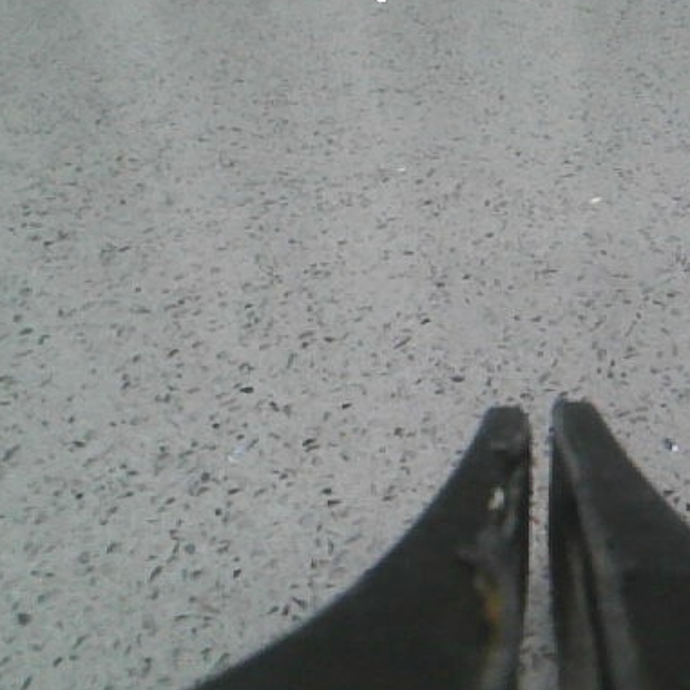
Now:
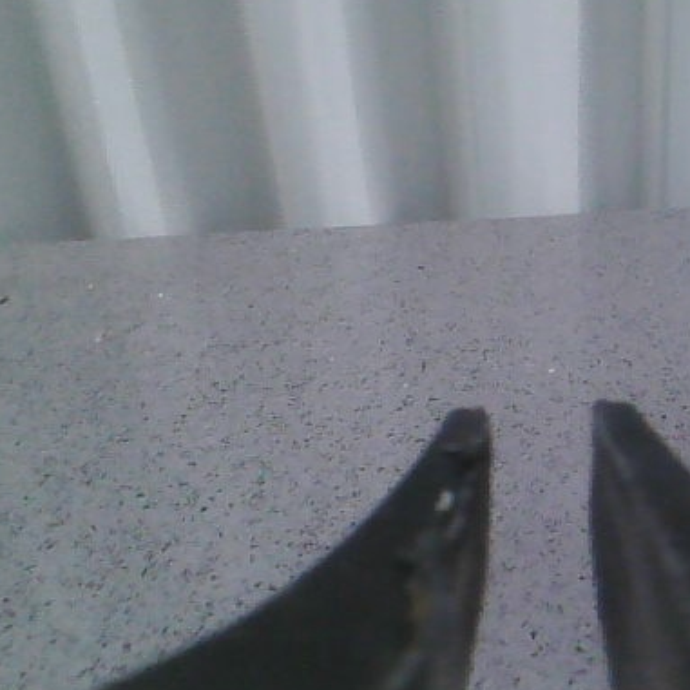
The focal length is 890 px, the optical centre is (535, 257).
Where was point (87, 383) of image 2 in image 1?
out of view
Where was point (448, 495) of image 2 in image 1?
on the gripper
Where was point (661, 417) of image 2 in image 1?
[659, 13]
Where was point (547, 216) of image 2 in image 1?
out of view
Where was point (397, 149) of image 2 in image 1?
out of view
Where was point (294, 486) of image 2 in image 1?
[257, 61]
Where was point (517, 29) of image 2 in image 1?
out of view
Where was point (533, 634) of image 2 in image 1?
[514, 152]
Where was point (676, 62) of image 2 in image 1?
out of view
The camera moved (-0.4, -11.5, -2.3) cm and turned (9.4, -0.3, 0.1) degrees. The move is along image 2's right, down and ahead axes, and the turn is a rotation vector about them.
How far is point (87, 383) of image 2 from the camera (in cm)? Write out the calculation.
Match in image 1: out of view, so can't triangulate
Depth by eye ≈ 46.4 cm
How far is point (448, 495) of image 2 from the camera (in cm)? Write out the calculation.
Match in image 1: it moves with the camera, so can't triangulate
Depth by eye ≈ 8.6 cm
